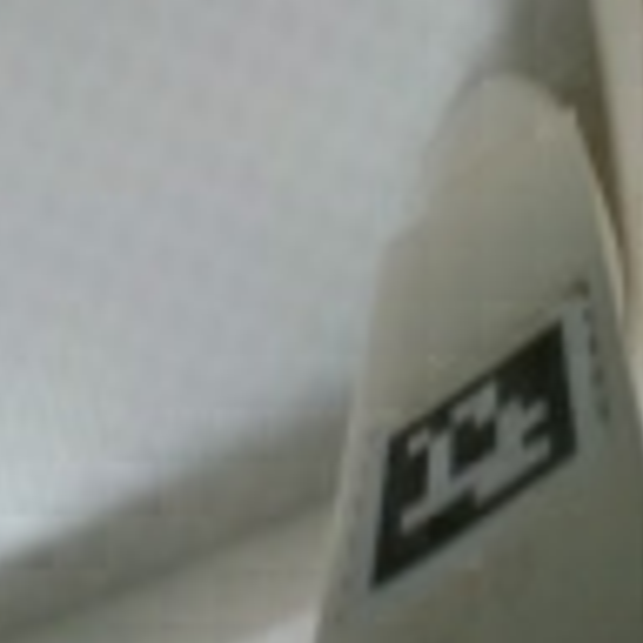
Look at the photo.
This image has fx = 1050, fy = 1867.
the spot at (539, 257) depth estimate (centimeters)	11.3
spatial distance the spot at (592, 418) to the spot at (391, 519) (centimeters)	2.1
sensor-to-spot at (411, 103) distance (centimeters)	18.3
more distant of the spot at (365, 137) / the spot at (592, 418)	spot at (365, 137)
viewer distance to the spot at (498, 452) (centimeters)	10.4
depth to the spot at (391, 519) (centimeters)	10.6
the spot at (30, 23) distance from viewpoint (centimeters)	19.0
line length the spot at (539, 257) to the spot at (411, 103) (centimeters)	7.3
